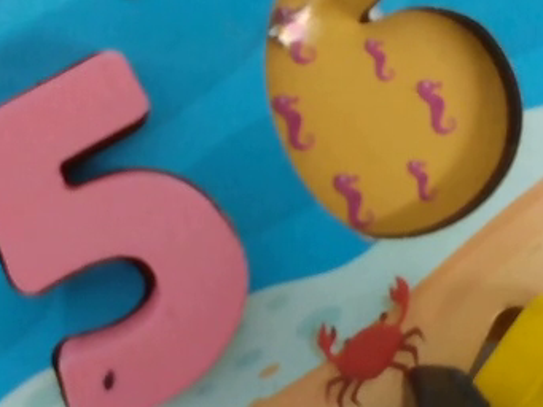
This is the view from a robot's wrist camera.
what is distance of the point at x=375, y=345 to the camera About 119 millimeters.
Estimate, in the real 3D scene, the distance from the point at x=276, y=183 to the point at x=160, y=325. About 22 millimeters.
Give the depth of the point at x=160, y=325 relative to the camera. About 108 millimeters.
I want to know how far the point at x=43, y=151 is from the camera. About 103 millimeters.
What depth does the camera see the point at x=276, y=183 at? About 115 millimeters.
